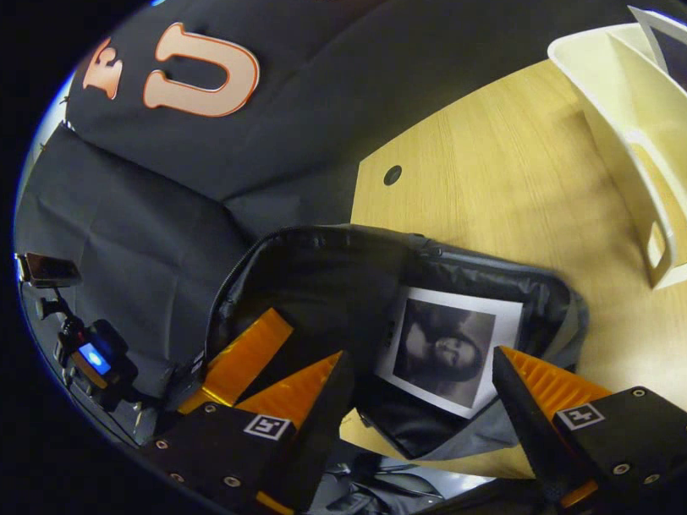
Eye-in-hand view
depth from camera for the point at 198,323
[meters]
0.745 m or so.
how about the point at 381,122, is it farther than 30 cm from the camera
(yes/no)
Yes
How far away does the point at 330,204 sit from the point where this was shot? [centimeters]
Roughly 95.1 cm from the viewpoint.
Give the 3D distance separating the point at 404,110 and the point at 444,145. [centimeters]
Somewhere around 15.5 cm.
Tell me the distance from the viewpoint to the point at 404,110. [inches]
20.8 in.
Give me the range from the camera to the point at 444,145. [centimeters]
Roughly 47.7 cm from the viewpoint.
